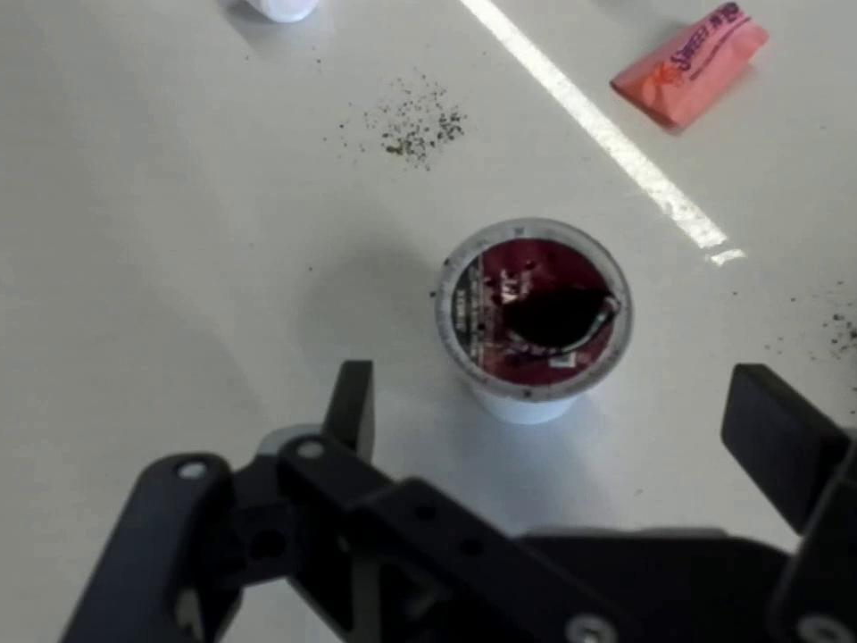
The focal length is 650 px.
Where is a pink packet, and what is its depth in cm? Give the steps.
Location: (675, 81)
Opposite edges: (673, 39), (718, 96)
Size in the image = sqrt((718 - 673)^2 + (96 - 39)^2) = 73 px
Actual size ≈ 2.7 cm
Distance from the camera = focal length * actual size / size in the image = 650 * 2.7 / 73 = 24.0 cm
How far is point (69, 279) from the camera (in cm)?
23.4
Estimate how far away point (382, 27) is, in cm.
26.7
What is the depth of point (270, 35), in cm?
27.2
